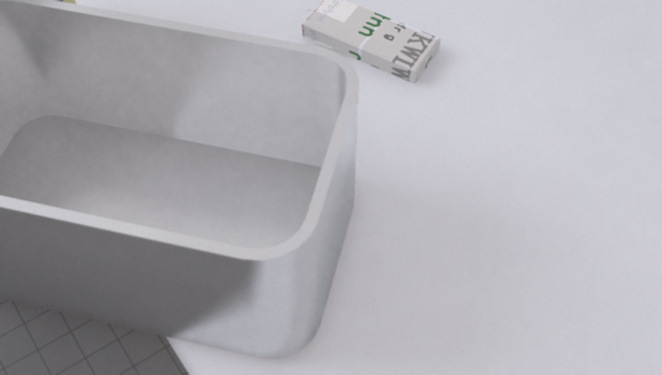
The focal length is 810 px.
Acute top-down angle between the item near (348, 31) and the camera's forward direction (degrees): 59
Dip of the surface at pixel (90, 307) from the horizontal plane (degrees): 90
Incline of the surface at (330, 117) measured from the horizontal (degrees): 90
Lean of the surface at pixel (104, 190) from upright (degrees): 90
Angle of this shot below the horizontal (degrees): 54
